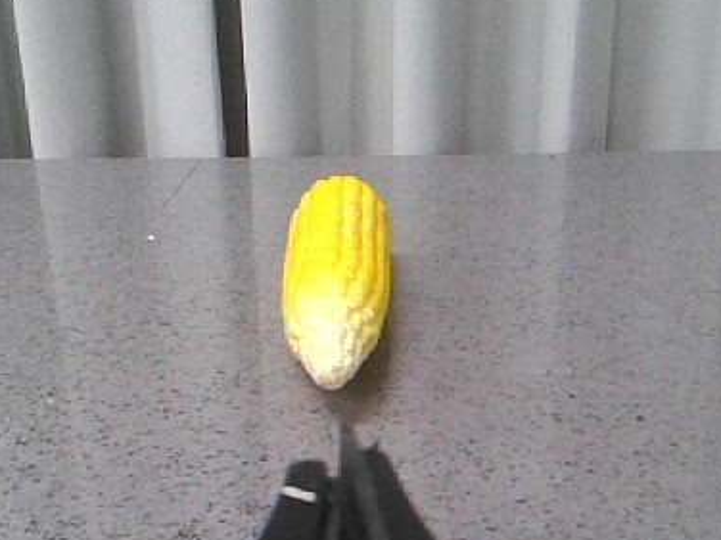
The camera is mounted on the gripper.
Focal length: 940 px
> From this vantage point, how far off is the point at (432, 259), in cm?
51.1
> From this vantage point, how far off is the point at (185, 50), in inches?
28.3
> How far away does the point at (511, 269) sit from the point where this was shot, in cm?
49.3
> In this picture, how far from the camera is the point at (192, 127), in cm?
74.2
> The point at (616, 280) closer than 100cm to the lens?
Yes.
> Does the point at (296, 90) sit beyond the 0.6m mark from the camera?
Yes.
